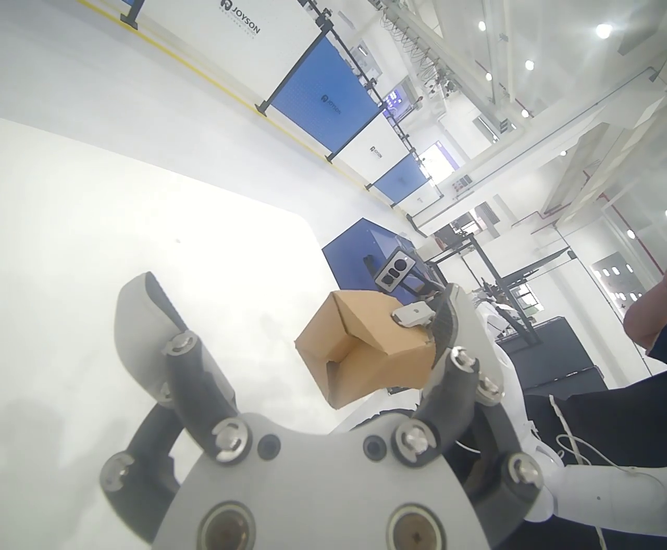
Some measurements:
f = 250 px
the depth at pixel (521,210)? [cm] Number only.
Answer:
604.9
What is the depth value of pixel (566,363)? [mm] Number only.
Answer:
3322
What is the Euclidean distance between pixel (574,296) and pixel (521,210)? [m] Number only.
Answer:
2.353
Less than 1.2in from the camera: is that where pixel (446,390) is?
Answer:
no
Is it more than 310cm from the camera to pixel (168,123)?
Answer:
no
